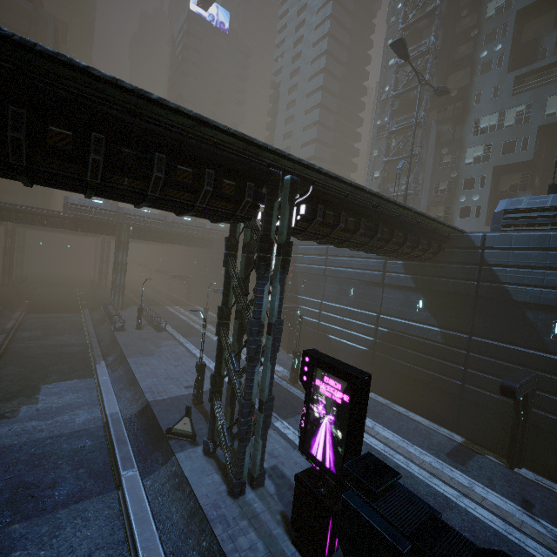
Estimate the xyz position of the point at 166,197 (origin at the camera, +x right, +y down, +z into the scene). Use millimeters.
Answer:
(-3184, -2292, 7930)

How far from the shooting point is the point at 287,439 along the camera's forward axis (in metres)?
14.2

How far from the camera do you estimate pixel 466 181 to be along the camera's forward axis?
97.6 feet

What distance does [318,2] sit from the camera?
50.4 metres

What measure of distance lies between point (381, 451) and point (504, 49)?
38492mm

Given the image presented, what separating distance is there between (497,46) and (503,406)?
3459 cm

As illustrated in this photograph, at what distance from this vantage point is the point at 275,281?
1045cm

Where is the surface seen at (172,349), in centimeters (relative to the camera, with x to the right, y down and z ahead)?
(-969, 650, 2552)

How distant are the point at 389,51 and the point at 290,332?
40.4 m

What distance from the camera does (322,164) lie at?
50.0 meters

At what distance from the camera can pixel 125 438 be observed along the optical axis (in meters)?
13.4

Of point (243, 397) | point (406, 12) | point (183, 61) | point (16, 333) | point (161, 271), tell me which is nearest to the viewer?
point (243, 397)

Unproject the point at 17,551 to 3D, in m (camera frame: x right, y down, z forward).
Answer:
(-8.17, 8.55, 8.73)

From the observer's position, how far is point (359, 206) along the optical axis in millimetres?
11773

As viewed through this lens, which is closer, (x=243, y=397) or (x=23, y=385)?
(x=243, y=397)

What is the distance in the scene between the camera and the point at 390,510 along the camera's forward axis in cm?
632

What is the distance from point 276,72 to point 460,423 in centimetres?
6984

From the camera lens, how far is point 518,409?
43.8 ft

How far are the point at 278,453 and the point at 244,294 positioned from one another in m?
8.06

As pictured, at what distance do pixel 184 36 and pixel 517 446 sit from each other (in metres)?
89.1

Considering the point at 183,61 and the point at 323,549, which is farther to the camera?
the point at 183,61

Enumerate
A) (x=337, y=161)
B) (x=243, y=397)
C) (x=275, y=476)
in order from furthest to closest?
(x=337, y=161)
(x=275, y=476)
(x=243, y=397)

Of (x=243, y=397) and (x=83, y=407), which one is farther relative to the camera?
(x=83, y=407)
